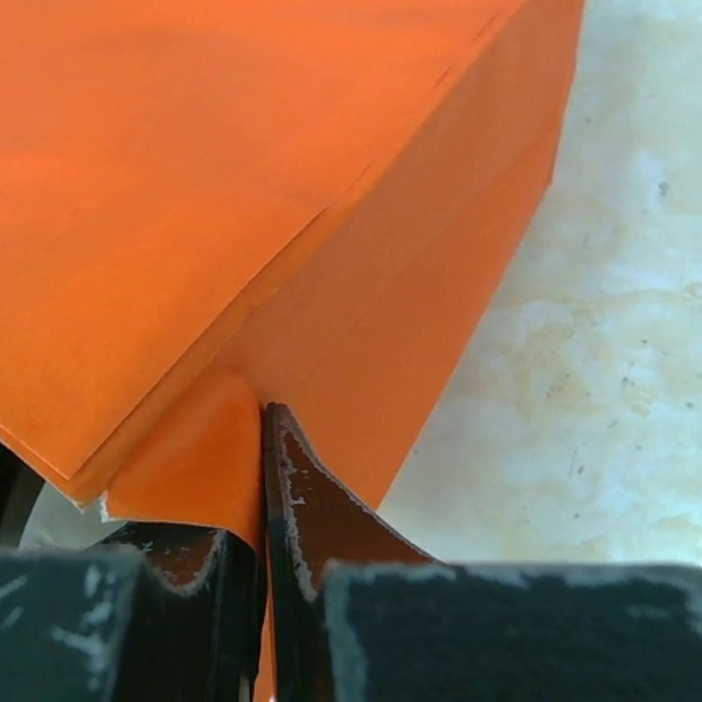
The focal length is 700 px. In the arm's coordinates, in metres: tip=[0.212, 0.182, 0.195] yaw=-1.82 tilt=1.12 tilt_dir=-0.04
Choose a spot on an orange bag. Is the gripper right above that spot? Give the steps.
Orange bag: at (128, 166)
Going straight down, the gripper lands at: (263, 416)
Offset right in the image: about -0.019 m
Offset up in the image: about 0.050 m
Image right, in the arm's axes = (cos(yaw), sin(yaw)) = (cos(-1.82), sin(-1.82)) = (-0.247, -0.969)
Image up, in the arm's axes = (-sin(yaw), cos(yaw)) = (0.969, -0.247)
Move = offset right * image right + offset up * image up = -0.019 * (-0.247, -0.969) + 0.050 * (0.969, -0.247) = (0.053, 0.006) m
New position = tip + move = (0.212, 0.182) + (0.053, 0.006) = (0.265, 0.188) m
Distance to move = sqrt(0.053^2 + 0.006^2) = 0.053 m
Lined up (within 0.02 m)? 0.053 >= 0.02, so no
